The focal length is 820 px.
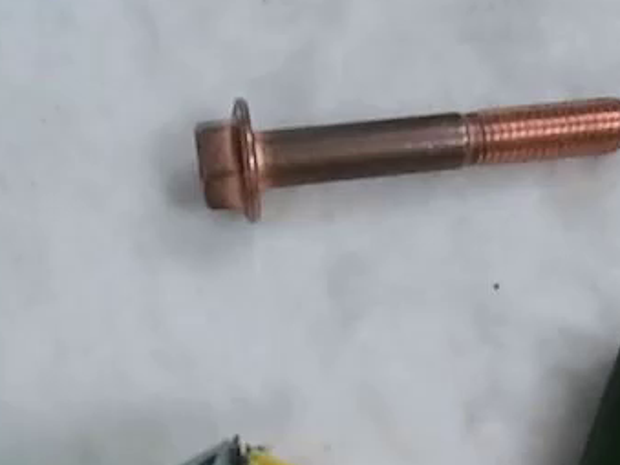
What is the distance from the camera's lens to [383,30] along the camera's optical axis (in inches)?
6.17

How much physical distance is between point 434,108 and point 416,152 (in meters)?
0.02

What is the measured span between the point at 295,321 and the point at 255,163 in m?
0.03

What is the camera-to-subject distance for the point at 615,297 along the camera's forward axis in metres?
0.14

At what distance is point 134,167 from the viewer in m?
0.15

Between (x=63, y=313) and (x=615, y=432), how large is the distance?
9.4 cm

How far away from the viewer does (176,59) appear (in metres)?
0.16

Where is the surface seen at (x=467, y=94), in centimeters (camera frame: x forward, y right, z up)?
(15.3, 2.8, 2.5)

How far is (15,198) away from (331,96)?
61mm

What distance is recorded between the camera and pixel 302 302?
0.471 feet

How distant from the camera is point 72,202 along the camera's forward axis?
0.15m

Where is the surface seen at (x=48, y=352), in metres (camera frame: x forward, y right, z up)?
(0.143, -0.046, -0.021)

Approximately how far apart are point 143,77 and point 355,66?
0.129 ft

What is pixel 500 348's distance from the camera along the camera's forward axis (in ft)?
0.46

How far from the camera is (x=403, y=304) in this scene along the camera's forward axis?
143 mm

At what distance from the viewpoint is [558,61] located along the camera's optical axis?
15.4 cm

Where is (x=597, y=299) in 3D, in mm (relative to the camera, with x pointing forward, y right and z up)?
(142, 49, -12)

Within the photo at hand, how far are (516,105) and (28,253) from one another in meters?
0.09
